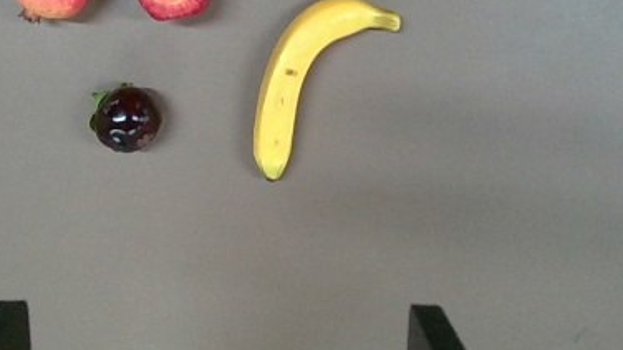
I need the small dark round fruit at [126, 120] at the curved yellow banana. Do I move it left or right in the picture?
right
Is the width of the small dark round fruit at [126, 120] smaller than 5.8 inches?
yes
Judging by the image, which way, down or up, should the curved yellow banana go to reach the small dark round fruit at [126, 120]?
down
